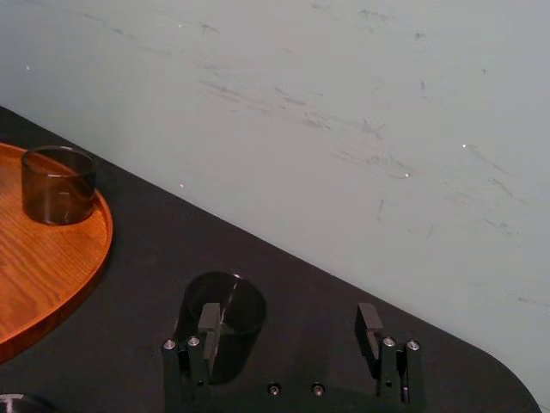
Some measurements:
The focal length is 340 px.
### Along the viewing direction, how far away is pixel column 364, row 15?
Roughly 34.1 centimeters from the viewpoint.

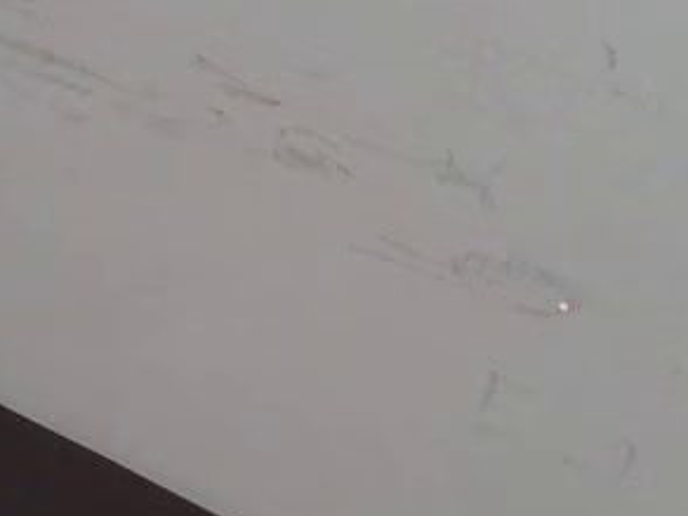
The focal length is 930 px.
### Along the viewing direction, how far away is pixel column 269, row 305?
Roughly 41.3 centimeters from the viewpoint.

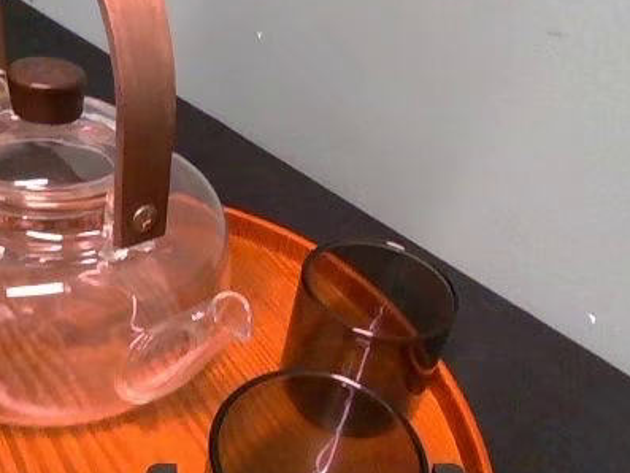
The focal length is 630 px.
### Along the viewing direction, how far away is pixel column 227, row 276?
Roughly 26.6 centimeters from the viewpoint.

